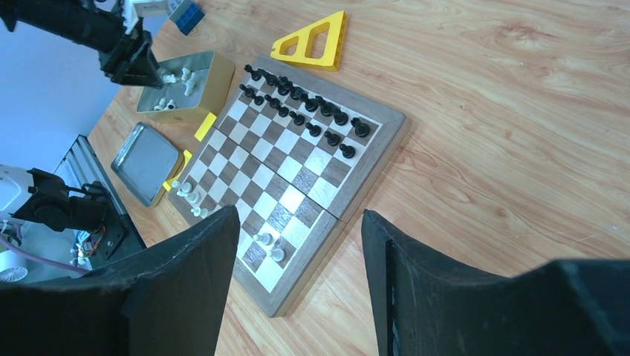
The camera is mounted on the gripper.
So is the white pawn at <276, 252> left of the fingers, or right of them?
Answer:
From what I can see, left.
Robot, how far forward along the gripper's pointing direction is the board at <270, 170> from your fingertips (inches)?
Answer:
It's 8.1 in.
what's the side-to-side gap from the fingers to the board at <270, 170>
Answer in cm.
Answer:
About 5.2 cm left.
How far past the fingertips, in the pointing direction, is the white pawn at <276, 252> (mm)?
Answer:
Something like 94 mm.
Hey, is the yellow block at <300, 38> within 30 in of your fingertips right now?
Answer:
Yes
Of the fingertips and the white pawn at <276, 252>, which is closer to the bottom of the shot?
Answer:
The white pawn at <276, 252> is nearer the bottom of the shot than the fingertips.
